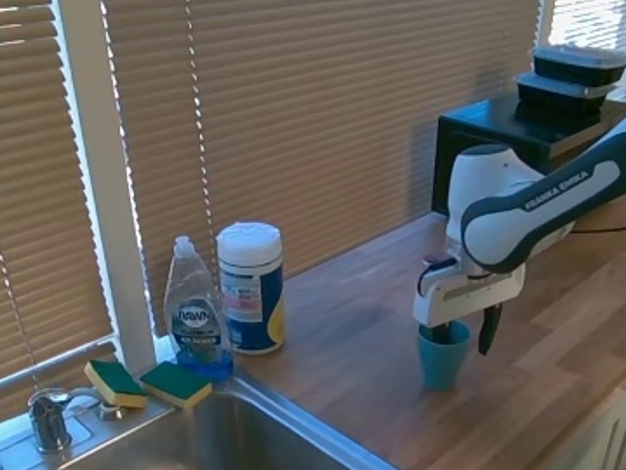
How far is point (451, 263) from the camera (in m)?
1.022
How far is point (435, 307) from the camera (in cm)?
102.3
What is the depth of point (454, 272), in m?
1.026
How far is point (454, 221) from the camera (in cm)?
100.3
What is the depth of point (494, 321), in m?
1.118
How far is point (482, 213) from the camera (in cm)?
86.5
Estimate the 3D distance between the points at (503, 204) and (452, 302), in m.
0.224
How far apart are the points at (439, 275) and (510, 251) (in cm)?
17.2
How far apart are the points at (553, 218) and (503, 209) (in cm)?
6.2
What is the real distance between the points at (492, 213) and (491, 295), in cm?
24.7
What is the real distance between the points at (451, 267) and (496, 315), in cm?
14.5
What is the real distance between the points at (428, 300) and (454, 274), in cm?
5.5
